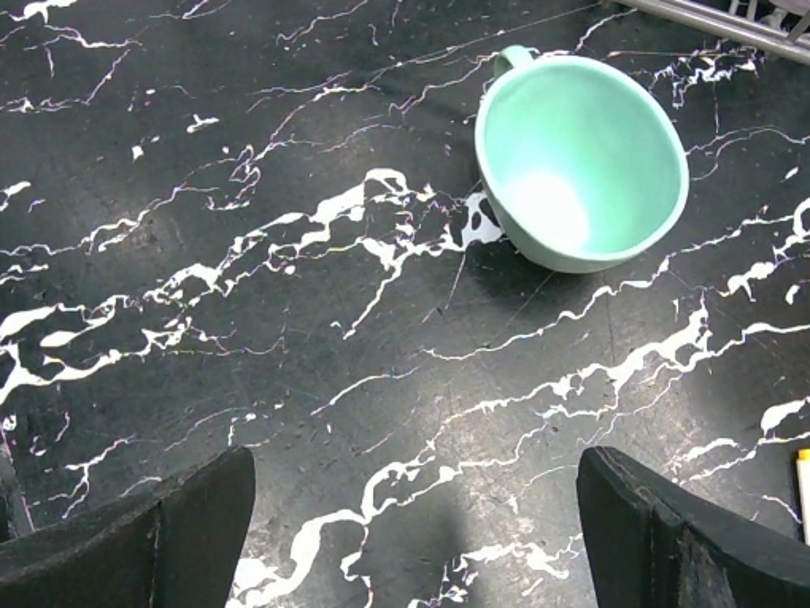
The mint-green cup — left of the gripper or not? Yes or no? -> no
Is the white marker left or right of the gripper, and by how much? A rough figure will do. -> 178 millimeters to the right
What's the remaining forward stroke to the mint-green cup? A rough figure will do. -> approximately 191 millimeters
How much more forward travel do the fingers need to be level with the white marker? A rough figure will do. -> approximately 72 millimeters
